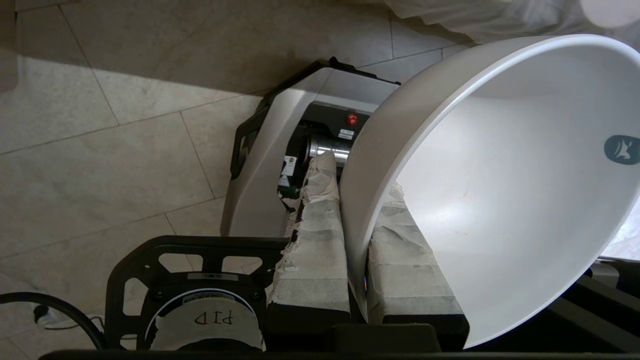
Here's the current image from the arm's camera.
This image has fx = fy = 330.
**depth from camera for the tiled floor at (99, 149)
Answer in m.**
Approx. 0.995 m.

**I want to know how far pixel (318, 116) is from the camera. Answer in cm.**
Approx. 88.2 cm.

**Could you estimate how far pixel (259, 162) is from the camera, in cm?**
Approx. 88.5 cm.

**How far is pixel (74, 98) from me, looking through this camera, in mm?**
Approx. 918 mm.

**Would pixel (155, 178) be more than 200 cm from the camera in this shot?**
No.

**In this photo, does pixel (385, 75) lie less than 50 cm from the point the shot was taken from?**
No.

